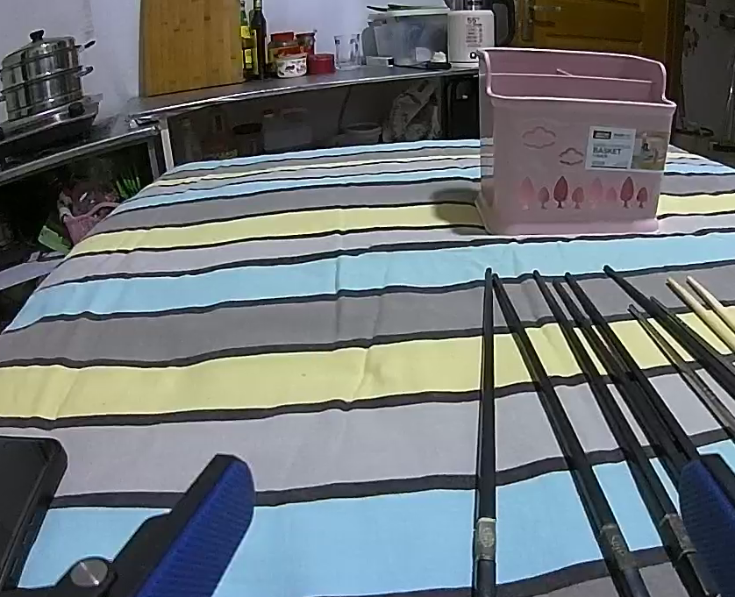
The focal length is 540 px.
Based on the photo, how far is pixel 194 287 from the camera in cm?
36.1

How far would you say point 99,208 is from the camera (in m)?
1.198

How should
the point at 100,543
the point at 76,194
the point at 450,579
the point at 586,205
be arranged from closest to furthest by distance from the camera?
1. the point at 450,579
2. the point at 100,543
3. the point at 586,205
4. the point at 76,194

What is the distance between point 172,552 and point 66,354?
272mm

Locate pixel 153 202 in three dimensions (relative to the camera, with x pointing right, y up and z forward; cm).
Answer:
(-22.4, 9.7, 52.5)

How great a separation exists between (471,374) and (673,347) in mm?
114

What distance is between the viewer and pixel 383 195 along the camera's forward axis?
491 millimetres

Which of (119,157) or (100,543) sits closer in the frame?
(100,543)

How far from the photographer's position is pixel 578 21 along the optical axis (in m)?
1.630

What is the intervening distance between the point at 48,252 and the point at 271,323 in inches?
46.46

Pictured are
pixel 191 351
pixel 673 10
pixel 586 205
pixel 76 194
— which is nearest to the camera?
pixel 191 351

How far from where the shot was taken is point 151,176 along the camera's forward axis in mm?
1263

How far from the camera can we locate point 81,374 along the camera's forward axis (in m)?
0.282

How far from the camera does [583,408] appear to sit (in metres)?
0.225

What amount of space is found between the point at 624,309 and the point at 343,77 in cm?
130.6

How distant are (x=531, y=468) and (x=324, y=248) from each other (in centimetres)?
24.6

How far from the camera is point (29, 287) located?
1.247 metres

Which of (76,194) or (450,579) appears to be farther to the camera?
(76,194)

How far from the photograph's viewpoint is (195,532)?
0.086m

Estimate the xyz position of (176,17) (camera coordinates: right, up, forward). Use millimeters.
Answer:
(-618, 845, 1427)

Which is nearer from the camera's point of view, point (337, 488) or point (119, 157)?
point (337, 488)

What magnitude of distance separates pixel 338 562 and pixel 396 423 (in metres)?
0.074

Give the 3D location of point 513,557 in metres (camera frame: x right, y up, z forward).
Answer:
(0.047, -0.089, 0.165)
